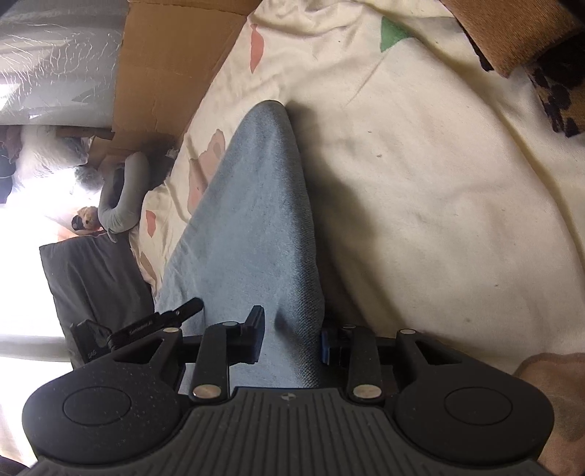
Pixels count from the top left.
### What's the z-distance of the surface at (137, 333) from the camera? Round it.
29 centimetres.

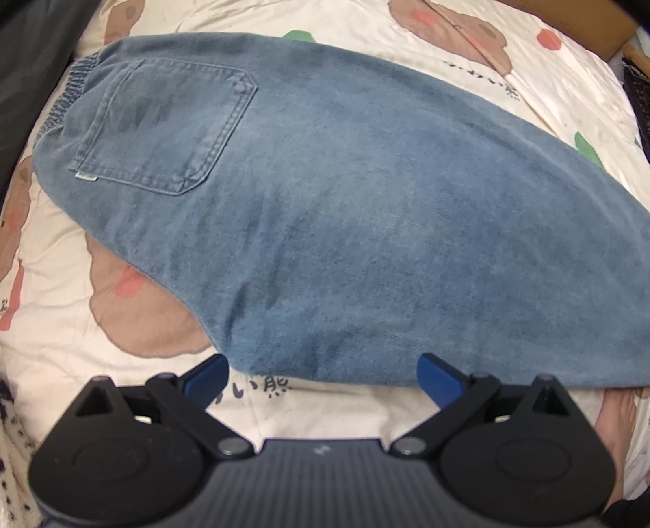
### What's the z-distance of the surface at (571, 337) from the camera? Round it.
19 centimetres.

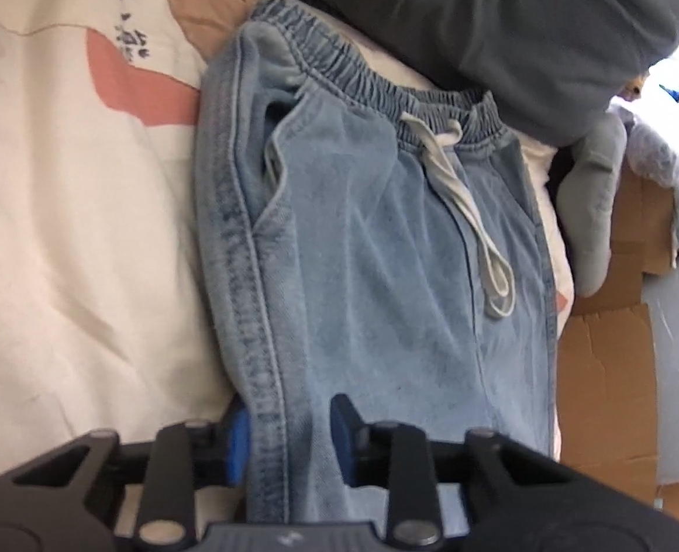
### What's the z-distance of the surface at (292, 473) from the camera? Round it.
13 centimetres.

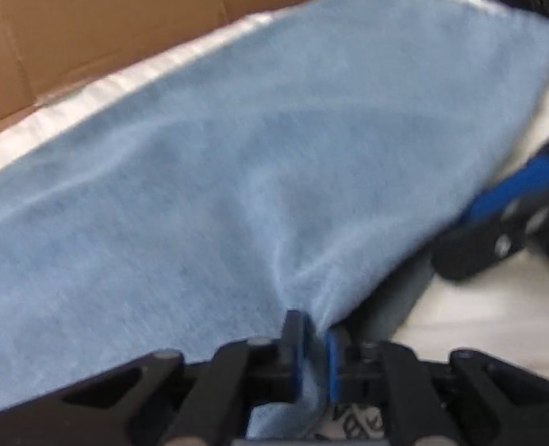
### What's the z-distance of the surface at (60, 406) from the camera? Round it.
7 centimetres.

